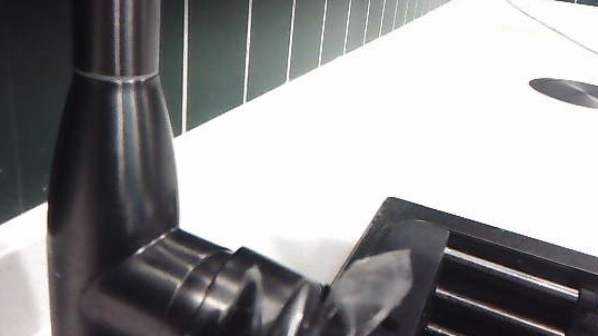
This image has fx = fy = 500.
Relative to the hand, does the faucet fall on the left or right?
left
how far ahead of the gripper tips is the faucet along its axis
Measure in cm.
3.7 cm
